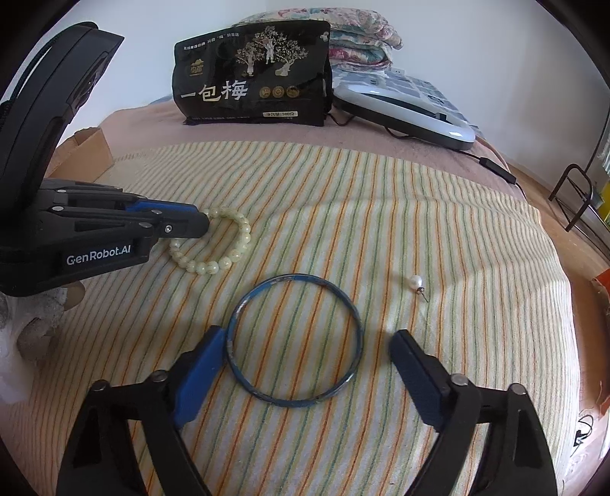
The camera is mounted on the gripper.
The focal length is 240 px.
Between the pearl earring at x=416, y=283 and the spot at x=416, y=78, the object deeper in the scene is the spot at x=416, y=78.
The spot at x=276, y=84 appears at a camera distance of 9.0 inches.
Measured in 3D, the distance from the pearl earring at x=416, y=283 to the grey-white appliance at x=404, y=111 is 9.5 inches.
